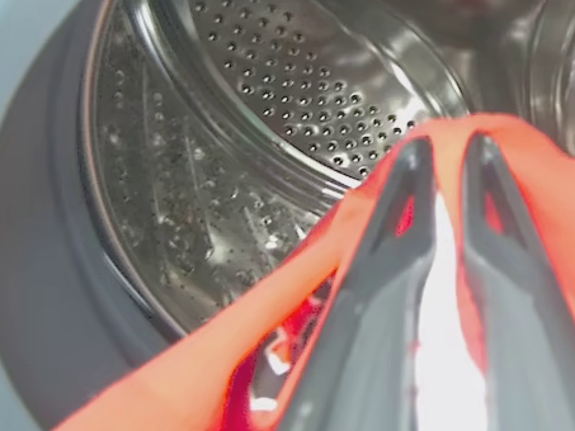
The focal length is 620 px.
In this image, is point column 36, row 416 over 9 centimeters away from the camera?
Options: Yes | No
Yes
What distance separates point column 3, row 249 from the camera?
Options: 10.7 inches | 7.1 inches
7.1 inches
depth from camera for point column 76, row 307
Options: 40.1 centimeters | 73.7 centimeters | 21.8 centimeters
21.8 centimeters
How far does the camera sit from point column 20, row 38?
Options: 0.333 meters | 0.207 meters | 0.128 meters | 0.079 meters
0.128 meters
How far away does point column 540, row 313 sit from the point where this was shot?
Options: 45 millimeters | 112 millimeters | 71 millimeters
71 millimeters
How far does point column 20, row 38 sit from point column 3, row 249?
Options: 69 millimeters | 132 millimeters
69 millimeters
